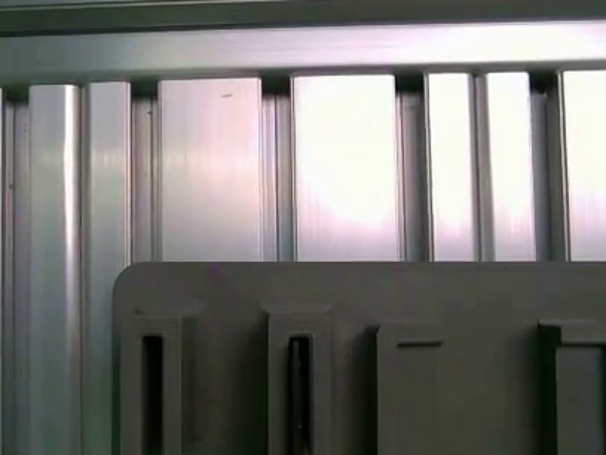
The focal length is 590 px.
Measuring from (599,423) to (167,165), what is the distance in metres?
0.139

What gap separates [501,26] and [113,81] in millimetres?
117

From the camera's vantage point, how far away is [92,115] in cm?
17.4

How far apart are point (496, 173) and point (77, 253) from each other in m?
0.127

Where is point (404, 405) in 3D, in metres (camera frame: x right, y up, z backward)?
(0.027, -0.047, -0.156)

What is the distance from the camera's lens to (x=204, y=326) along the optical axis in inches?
6.38

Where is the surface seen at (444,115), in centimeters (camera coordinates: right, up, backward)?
(4.2, 3.3, -18.1)

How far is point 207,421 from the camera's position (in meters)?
0.161

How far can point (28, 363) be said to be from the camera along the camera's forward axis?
6.52 inches

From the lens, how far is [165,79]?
0.176 m

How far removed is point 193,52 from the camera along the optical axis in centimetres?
17.6

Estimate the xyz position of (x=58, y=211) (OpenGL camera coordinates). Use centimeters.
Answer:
(-7.3, 0.5, -17.0)

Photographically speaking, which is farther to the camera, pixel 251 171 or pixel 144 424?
pixel 251 171

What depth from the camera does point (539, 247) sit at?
0.592 ft

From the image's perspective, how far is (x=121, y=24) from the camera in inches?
6.94

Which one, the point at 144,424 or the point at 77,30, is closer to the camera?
the point at 144,424

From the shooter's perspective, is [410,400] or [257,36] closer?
[410,400]

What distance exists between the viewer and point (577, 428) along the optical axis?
159 mm

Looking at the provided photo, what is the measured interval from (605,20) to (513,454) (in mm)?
130

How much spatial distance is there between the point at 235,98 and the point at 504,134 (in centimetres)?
8.0

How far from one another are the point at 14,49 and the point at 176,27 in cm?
4.9
